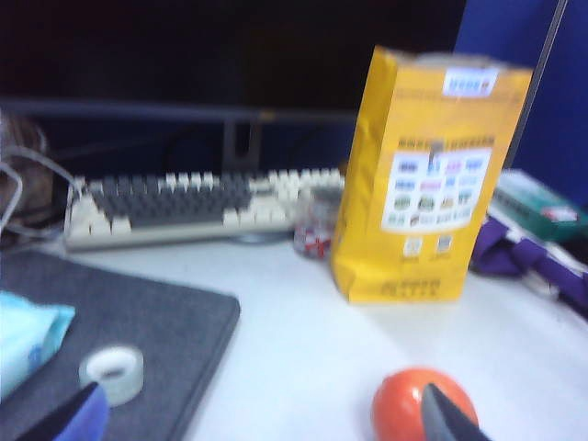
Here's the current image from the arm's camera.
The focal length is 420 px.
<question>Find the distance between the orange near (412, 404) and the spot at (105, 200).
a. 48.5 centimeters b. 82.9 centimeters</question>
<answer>a</answer>
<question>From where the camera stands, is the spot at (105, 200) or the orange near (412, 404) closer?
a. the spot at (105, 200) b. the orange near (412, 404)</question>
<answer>b</answer>
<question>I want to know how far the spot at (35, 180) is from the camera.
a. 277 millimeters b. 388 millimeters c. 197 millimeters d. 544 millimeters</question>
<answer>d</answer>
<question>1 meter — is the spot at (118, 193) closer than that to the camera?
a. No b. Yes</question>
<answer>b</answer>
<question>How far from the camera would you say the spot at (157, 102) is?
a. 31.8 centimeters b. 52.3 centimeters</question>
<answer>b</answer>
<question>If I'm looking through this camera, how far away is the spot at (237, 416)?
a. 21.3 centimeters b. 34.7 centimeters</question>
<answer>b</answer>
